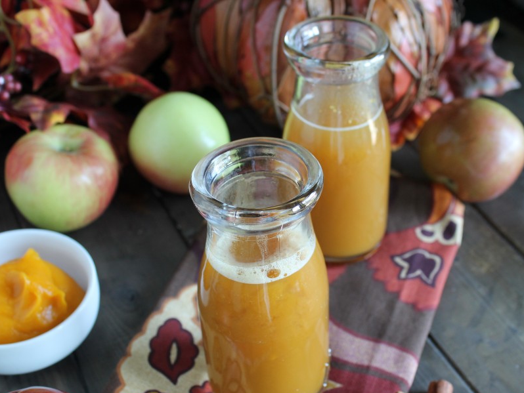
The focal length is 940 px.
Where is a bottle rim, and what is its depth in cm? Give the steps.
Location: (243, 165)
Endpoints: (189, 189), (322, 176)
Size in pixels = sqrt((322 - 189)^2 + (189 - 176)^2) = 134 px
True size ≈ 6.1 cm
Distance from the camera = focal length * true size / size in pixels = 940 * 6.1 / 134 = 42.8 cm
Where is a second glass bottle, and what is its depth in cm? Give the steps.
Location: (343, 129)
Endpoints: (331, 16), (356, 258)
Size in pixels = sqrt((356 - 331)^2 + (258 - 16)^2) = 243 px
True size ≈ 13.5 cm
Distance from the camera = focal length * true size / size in pixels = 940 * 13.5 / 243 = 52.2 cm
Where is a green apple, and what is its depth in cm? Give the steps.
Location: (61, 176)
Endpoints: (6, 183), (117, 170)
Size in pixels = sqrt((117 - 6)^2 + (183 - 170)^2) = 112 px
True size ≈ 6.9 cm
Distance from the camera = focal length * true size / size in pixels = 940 * 6.9 / 112 = 57.9 cm
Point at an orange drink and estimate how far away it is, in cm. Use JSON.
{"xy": [263, 279], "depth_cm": 43.1}
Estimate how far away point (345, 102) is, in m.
0.51
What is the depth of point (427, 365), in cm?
52.2
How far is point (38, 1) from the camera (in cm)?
59.4
